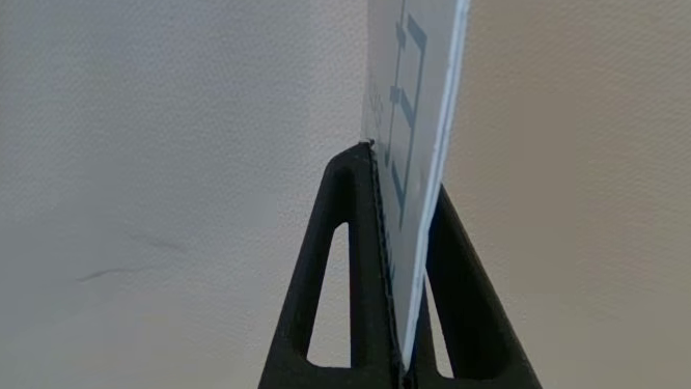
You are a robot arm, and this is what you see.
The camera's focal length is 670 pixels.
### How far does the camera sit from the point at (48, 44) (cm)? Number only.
17.4

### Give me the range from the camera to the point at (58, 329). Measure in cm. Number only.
21.2

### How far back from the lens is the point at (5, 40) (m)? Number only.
0.175

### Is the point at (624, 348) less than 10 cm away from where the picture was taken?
Nope

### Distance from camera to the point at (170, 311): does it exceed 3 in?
Yep

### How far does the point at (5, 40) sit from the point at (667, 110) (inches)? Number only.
6.7

